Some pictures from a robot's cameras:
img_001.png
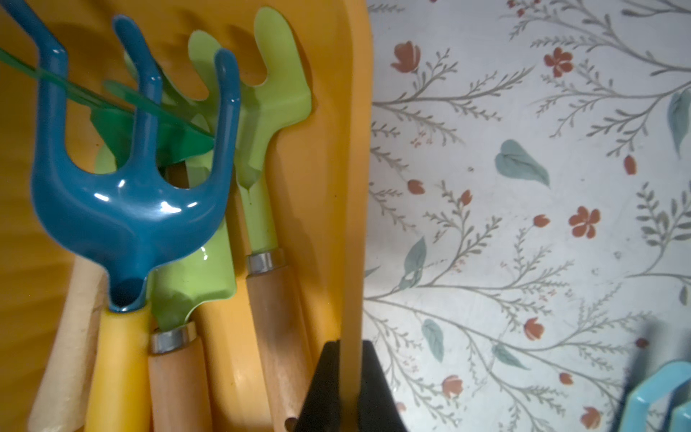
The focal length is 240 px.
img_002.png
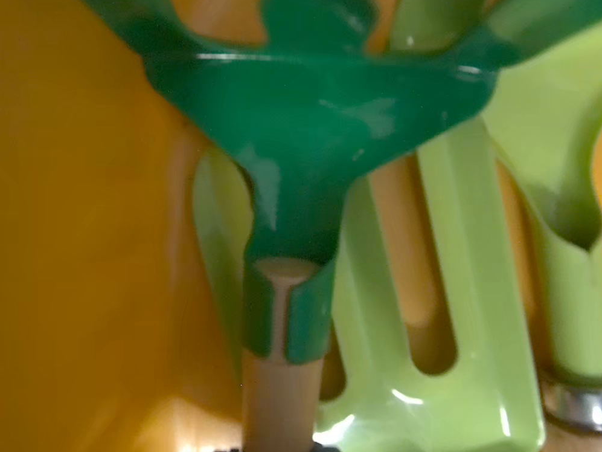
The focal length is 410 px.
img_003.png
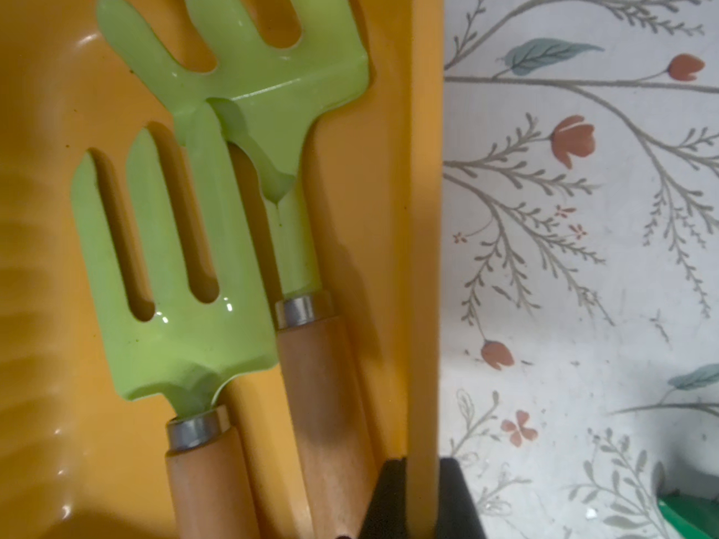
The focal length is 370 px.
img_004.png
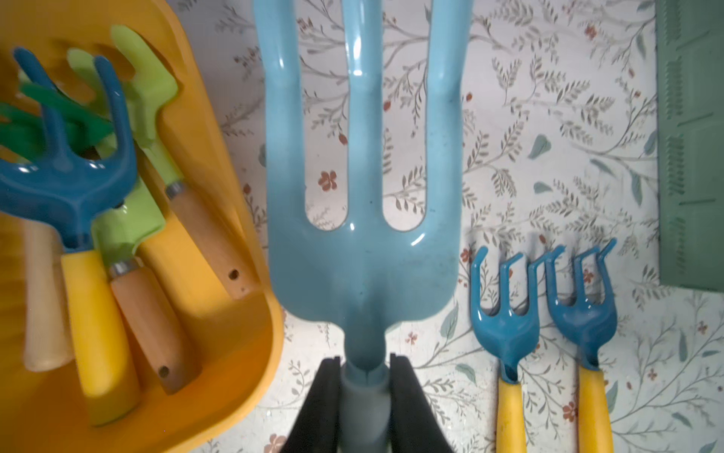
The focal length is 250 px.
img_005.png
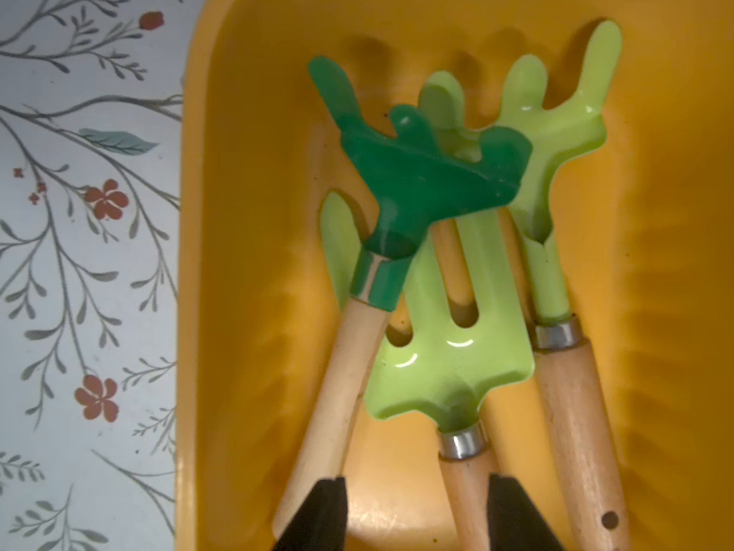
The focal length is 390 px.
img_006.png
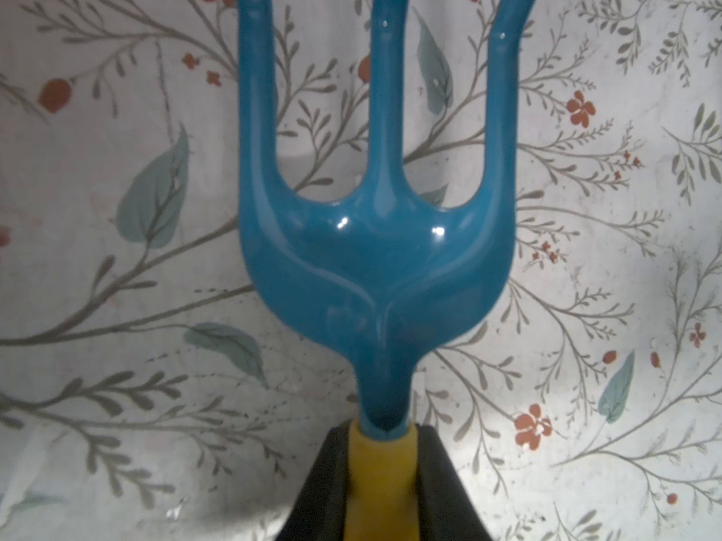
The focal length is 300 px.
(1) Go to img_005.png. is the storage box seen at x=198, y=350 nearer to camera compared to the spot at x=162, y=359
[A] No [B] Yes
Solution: B
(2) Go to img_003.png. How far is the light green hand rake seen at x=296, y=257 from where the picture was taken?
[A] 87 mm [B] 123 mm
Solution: B
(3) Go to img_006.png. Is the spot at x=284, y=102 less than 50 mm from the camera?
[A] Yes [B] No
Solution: B
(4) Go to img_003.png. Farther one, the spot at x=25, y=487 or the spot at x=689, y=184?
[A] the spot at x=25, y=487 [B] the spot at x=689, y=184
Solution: A
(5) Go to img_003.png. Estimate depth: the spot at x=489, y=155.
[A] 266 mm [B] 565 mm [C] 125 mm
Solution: C
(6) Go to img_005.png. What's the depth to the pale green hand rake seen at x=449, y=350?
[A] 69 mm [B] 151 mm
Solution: B
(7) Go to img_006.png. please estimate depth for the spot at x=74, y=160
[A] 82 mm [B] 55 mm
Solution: A
